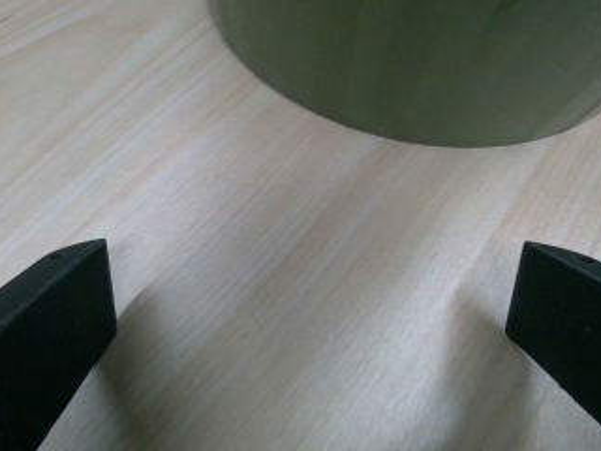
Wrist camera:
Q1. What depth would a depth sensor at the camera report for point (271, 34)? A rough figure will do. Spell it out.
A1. eleven centimetres

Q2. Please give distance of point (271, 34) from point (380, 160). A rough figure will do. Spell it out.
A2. five centimetres

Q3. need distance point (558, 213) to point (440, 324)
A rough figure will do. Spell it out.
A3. five centimetres

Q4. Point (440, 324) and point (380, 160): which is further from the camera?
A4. point (380, 160)

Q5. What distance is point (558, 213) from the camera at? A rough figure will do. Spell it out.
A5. twelve centimetres

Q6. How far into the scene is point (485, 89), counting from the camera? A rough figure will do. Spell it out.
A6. ten centimetres

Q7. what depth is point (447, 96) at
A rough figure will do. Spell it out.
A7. eleven centimetres

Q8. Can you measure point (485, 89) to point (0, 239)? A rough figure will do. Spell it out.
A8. thirteen centimetres

